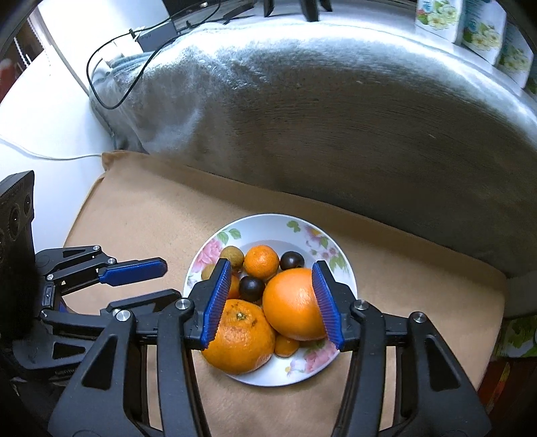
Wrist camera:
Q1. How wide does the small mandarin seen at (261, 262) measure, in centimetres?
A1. ~4 centimetres.

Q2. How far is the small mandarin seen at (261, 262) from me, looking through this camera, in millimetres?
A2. ~201 millimetres.

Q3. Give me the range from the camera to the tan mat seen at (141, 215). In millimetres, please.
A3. ~310 millimetres.

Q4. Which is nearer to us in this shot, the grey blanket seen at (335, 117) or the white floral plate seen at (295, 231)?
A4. The grey blanket.

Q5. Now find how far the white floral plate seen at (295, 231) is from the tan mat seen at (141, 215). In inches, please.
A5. ~11 inches.

